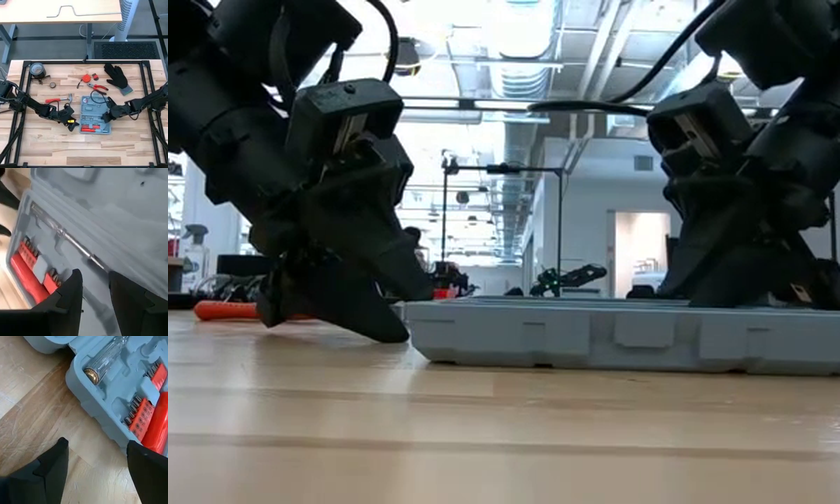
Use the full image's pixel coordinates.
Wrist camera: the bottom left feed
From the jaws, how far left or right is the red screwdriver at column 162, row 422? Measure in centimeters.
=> right 6.3 centimeters
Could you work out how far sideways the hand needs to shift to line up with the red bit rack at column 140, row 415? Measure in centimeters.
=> right 3.8 centimeters
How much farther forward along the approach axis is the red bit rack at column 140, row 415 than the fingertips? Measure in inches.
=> approximately 1.2 inches
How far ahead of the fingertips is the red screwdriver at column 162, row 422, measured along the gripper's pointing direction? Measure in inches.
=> approximately 1.5 inches
